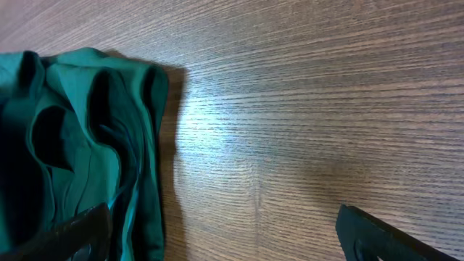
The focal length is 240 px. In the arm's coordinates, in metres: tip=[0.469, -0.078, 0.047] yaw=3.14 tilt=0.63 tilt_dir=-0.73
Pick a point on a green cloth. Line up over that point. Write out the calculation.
Green cloth: pixel (92, 94)
Going straight down, the gripper lands at: (275, 184)
Error right in the image ~ -0.133 m
Error up in the image ~ 0.060 m
Image right, in the arm's axes = (cos(yaw), sin(yaw)) = (cos(3.14), sin(3.14)) = (-1.000, 0.002)
Image up, in the arm's axes = (-sin(yaw), cos(yaw)) = (-0.002, -1.000)
Move = error right * image right + error up * image up = -0.133 * (-1.000, 0.002) + 0.060 * (-0.002, -1.000) = (0.133, -0.060) m
Target = tip + move = (0.469, -0.078) + (0.133, -0.060) = (0.602, -0.138) m
Distance to move = sqrt(0.133**2 + (-0.060)**2) = 0.146 m
Already lined up (within 0.02 m)? 0.146 >= 0.02, so no
